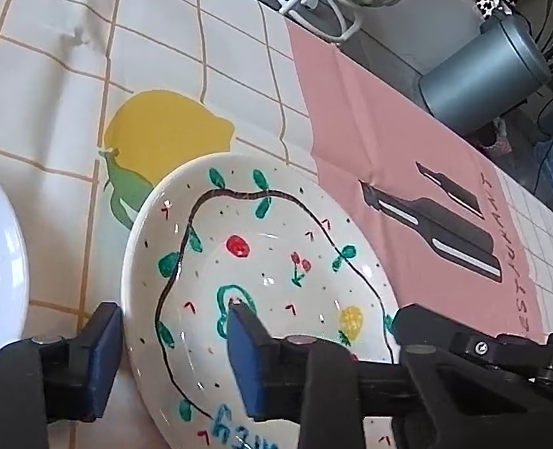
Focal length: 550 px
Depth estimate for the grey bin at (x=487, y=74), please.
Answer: 150.3 cm
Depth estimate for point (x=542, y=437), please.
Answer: 6.9 cm
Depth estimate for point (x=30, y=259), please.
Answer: 15.0 cm
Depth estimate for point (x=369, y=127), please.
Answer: 34.0 cm
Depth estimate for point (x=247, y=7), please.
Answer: 31.1 cm
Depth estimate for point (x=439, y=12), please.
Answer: 150.9 cm
